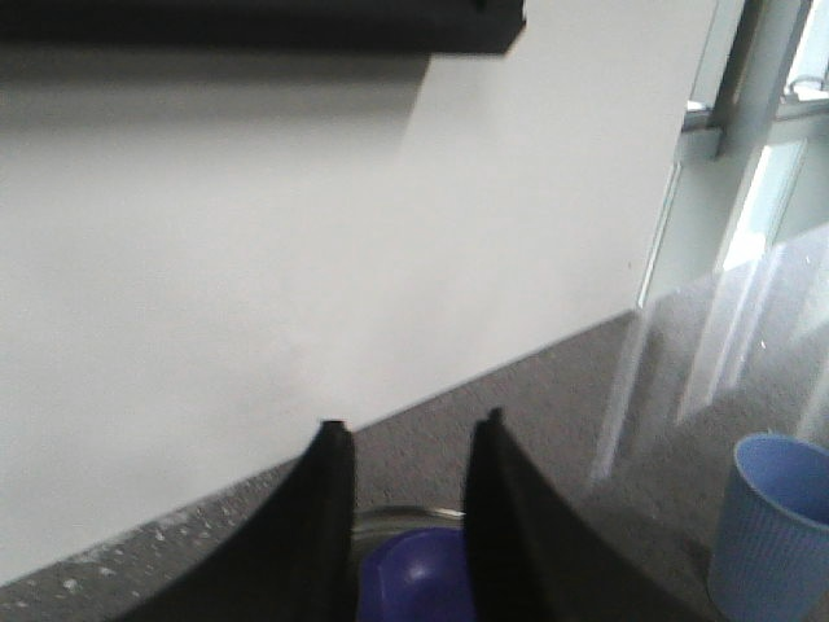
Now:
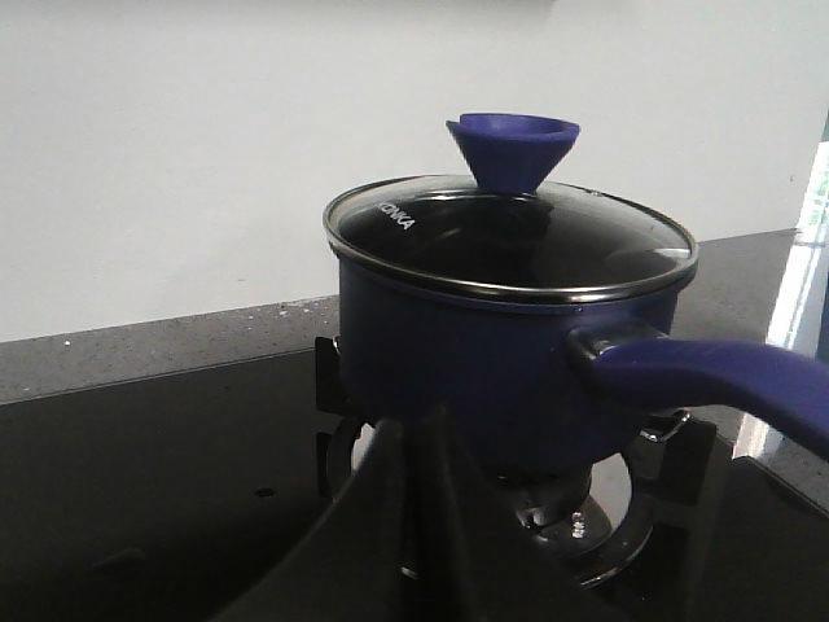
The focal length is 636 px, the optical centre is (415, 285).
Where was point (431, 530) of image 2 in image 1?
on the gripper
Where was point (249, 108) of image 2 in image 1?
out of view
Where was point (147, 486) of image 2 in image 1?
out of view
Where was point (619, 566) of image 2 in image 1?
out of view
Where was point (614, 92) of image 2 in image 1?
[479, 228]
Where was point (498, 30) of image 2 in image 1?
[347, 178]
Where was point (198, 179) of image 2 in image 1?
out of view
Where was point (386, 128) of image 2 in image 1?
[203, 312]
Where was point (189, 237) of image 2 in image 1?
out of view
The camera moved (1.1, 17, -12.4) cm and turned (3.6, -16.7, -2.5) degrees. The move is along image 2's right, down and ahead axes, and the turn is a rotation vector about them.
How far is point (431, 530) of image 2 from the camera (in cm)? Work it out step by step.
Match in image 1: it moves with the camera, so can't triangulate
Estimated depth ≈ 8.8 cm
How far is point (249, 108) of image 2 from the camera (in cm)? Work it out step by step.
Match in image 1: out of view, so can't triangulate
Estimated depth ≈ 49.3 cm
